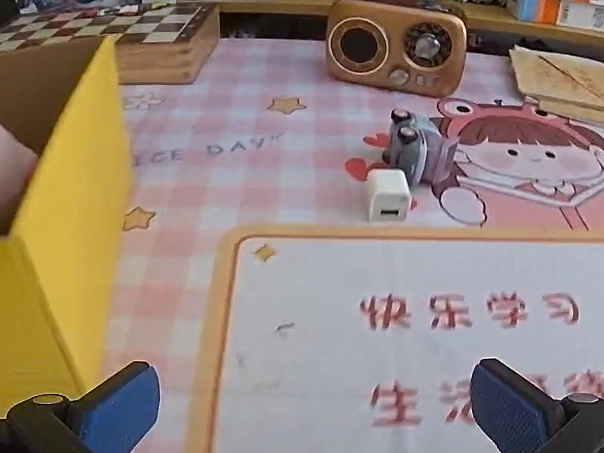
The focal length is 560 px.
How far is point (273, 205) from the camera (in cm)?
40.0
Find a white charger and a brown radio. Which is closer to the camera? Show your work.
White charger: pixel (389, 195), depth ≈ 37.5 cm
Brown radio: pixel (397, 44), depth ≈ 52.3 cm
Comparison: 37.5 < 52.3
Closer to the camera: white charger
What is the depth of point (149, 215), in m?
0.386
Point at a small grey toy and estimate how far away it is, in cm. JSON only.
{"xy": [410, 146], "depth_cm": 40.2}
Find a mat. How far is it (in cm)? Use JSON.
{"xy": [467, 331], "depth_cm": 31.4}
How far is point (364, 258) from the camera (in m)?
0.360
